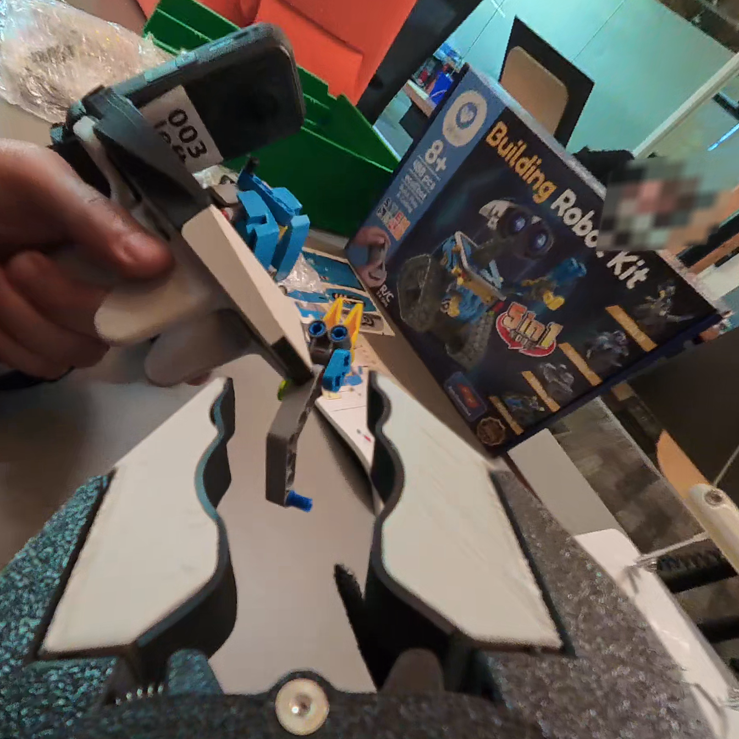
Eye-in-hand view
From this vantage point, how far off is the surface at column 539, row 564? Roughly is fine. The depth is 0.07 metres.
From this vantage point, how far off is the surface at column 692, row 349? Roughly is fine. The depth is 0.46 metres.
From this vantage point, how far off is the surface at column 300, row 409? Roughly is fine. The depth is 0.14 metres.
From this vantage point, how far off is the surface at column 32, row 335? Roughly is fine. The depth is 0.17 metres.
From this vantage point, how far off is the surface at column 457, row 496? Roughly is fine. The depth is 0.09 metres.
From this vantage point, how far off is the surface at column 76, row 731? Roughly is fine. The depth is 0.04 metres.
